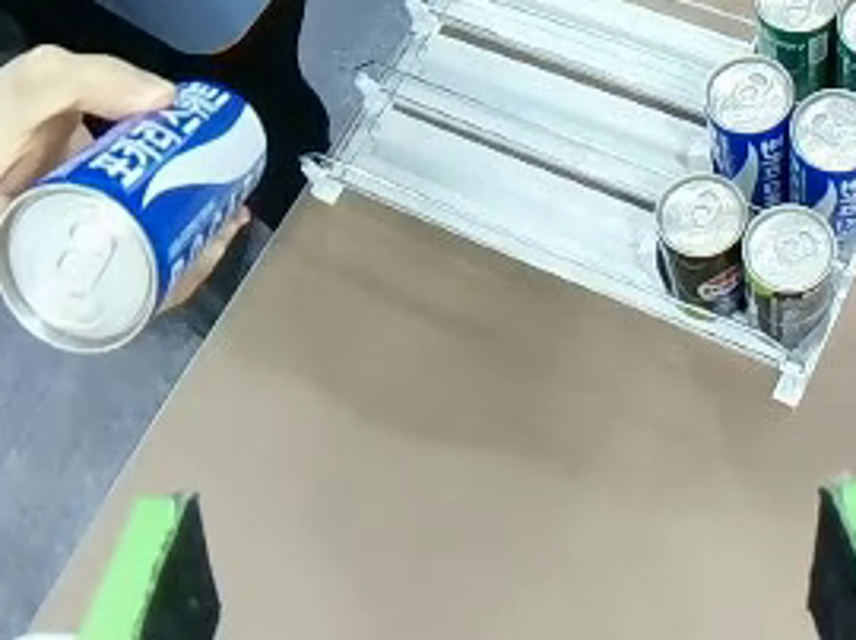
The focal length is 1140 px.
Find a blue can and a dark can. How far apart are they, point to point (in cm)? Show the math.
Blue can: at (752, 96), depth ≈ 63.8 cm
Dark can: at (705, 210), depth ≈ 63.2 cm
Difference in the image plane ≈ 7.1 cm
Depth difference = 63.8 − 63.2 = 0.6 cm
Straight-line distance = √(difference in the image plane² + depth difference²) = √(7.1² + 0.6²) = 7.1 cm
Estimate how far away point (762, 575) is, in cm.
65.3
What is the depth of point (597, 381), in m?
0.730
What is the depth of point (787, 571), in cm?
65.0
